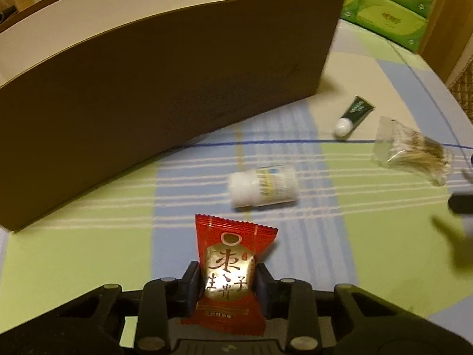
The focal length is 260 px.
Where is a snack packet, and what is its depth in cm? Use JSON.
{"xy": [230, 245], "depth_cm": 14.3}
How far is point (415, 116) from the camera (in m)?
0.25
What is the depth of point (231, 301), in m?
0.13
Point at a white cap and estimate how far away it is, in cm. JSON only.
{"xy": [344, 125], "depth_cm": 21.4}
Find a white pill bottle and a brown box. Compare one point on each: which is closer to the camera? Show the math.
White pill bottle: pixel (267, 185), depth ~ 17.4 cm
Brown box: pixel (43, 128), depth ~ 12.6 cm
Comparison: 12.6 < 17.4
Closer: brown box
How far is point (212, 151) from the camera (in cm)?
21.7
